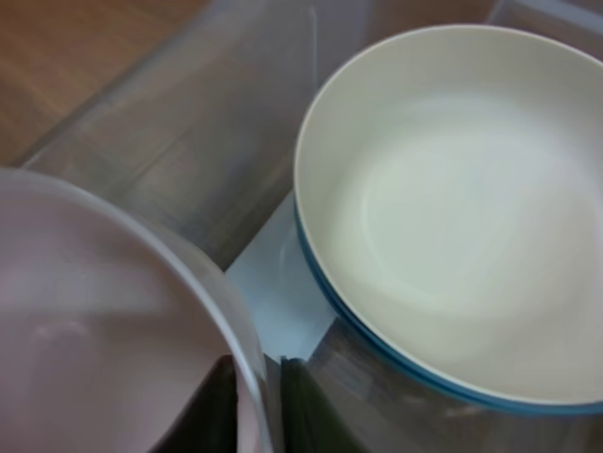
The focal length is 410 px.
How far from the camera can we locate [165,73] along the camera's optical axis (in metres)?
0.336

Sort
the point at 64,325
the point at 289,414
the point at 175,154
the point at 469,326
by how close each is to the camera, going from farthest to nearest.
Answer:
the point at 175,154
the point at 469,326
the point at 64,325
the point at 289,414

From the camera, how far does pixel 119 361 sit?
5.56 inches

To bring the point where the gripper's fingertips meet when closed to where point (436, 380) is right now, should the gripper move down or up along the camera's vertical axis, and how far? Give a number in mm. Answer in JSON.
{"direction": "down", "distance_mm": 27}

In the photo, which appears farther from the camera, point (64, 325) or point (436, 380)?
point (436, 380)

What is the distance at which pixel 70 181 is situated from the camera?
282mm

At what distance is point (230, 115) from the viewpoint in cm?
32.0

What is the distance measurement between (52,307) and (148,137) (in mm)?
192

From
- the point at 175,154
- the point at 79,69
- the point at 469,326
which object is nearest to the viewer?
the point at 469,326

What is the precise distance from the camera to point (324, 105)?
21.9cm

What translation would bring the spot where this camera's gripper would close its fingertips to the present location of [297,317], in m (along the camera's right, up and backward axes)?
(0.005, -0.020, -0.150)

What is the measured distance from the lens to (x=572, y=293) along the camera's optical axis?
21.9 cm

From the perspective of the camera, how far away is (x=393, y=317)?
21.4cm

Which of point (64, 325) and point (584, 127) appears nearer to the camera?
point (64, 325)

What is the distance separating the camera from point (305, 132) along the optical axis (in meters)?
0.208

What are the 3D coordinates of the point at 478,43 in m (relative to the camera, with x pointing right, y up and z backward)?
(0.101, 0.106, -0.242)

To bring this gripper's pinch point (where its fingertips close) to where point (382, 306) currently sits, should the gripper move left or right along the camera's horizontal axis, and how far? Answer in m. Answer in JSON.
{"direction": "right", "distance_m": 0.050}

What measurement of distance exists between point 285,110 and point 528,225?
18.8cm

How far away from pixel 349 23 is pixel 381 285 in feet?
0.870

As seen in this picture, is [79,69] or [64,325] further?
[79,69]

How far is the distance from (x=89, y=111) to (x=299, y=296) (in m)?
0.225

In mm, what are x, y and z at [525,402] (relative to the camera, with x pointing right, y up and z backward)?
(86, -67, -163)

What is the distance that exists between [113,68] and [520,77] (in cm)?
30.7

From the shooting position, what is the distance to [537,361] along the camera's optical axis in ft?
0.658

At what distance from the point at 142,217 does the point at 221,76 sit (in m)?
0.144

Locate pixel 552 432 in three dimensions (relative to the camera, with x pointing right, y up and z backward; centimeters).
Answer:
(13.3, -11.0, -22.8)

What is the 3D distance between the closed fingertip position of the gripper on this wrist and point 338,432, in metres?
0.036
